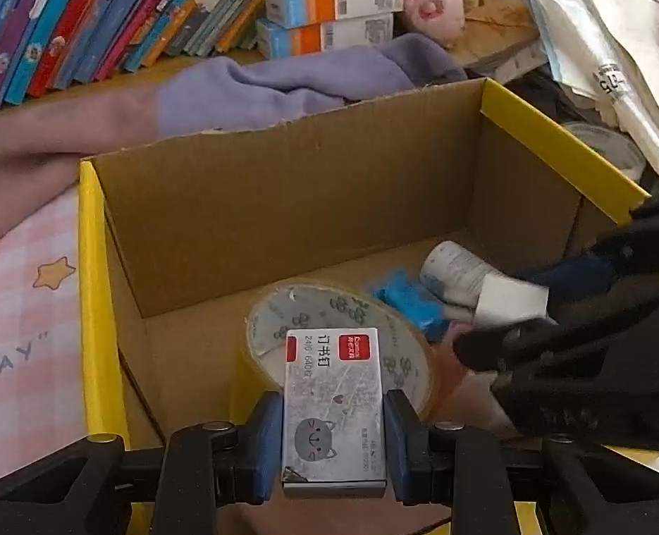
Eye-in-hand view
I'd like to know the distance between the surface at (536, 148) and the cardboard box @ (294, 206).
140 mm
What's the range from the camera to the surface at (617, 53)?
401 mm
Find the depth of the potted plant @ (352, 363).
I don't see a potted plant.
